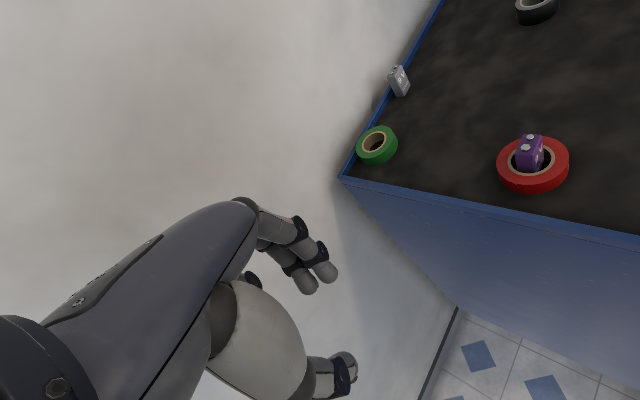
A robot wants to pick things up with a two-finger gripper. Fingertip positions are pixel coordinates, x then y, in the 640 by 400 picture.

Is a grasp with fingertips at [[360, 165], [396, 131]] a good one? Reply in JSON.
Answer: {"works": true}

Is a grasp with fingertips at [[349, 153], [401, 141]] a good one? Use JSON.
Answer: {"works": false, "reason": "blocked"}

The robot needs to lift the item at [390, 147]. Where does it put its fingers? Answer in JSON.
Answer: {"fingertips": [[362, 167], [394, 129]]}

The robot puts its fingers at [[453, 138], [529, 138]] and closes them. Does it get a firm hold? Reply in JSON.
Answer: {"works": false, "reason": "slips"}

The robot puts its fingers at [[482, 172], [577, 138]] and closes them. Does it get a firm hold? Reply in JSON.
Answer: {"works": true}

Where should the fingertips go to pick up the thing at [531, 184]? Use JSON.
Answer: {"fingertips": [[485, 168], [583, 154]]}

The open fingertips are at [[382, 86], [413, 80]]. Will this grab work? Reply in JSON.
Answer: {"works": false, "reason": "blocked"}

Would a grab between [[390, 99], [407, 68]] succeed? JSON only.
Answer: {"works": true}

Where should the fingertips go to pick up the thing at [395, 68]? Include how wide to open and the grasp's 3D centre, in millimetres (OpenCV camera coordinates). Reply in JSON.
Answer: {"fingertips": [[391, 100], [411, 66]], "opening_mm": 72, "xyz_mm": [134, -192, 492]}

